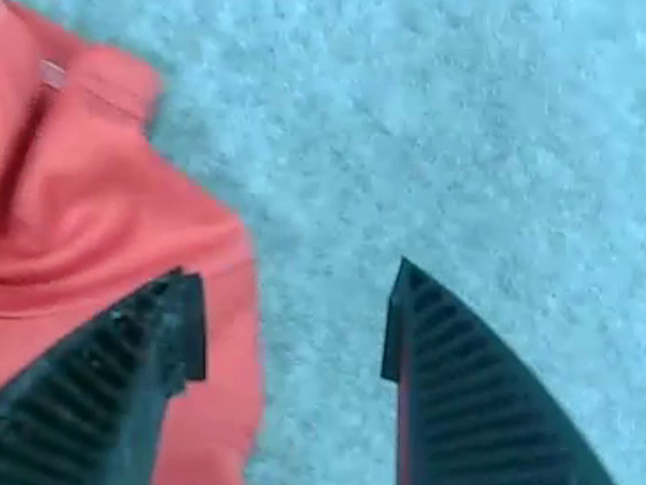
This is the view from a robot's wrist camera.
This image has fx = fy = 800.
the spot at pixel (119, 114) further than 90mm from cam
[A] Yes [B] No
[A] Yes

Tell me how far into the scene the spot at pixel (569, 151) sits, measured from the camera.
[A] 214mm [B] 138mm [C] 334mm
[C] 334mm

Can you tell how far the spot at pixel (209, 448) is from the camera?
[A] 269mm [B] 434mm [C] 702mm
[A] 269mm

